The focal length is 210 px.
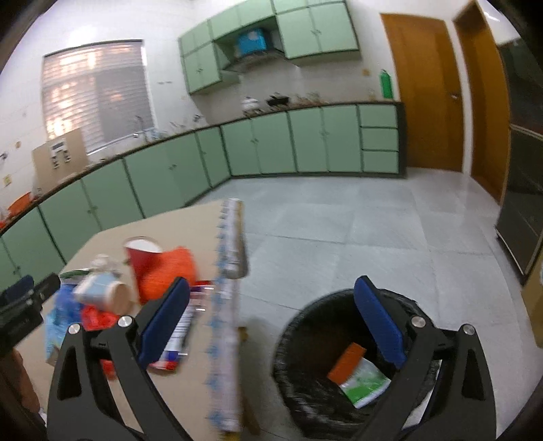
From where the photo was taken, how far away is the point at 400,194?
147.7cm

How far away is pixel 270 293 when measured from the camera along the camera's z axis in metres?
0.891

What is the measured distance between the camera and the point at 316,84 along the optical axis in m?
2.063

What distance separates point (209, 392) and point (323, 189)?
1836mm

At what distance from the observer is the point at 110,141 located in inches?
62.23

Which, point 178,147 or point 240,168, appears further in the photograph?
point 240,168

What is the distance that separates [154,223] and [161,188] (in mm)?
1502

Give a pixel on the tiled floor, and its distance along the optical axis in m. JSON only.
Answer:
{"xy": [339, 221], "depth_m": 1.312}

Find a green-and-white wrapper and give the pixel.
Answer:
(368,382)

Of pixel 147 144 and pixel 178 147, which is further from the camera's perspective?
pixel 178 147

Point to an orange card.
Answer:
(348, 361)

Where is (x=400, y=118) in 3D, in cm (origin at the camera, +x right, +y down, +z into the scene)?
(116.1, -94.4, 147.2)

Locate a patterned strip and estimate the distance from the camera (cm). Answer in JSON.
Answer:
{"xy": [227, 305], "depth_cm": 22.0}

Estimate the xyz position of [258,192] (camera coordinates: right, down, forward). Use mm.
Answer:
(-145, -290, 2046)

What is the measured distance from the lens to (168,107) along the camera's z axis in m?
2.161

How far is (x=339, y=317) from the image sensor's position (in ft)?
1.553

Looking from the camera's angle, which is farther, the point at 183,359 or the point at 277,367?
the point at 277,367

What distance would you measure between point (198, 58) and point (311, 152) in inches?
79.97

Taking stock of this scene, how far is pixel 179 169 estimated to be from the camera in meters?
1.936

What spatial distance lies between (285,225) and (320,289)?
619 mm

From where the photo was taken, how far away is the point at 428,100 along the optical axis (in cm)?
154.8
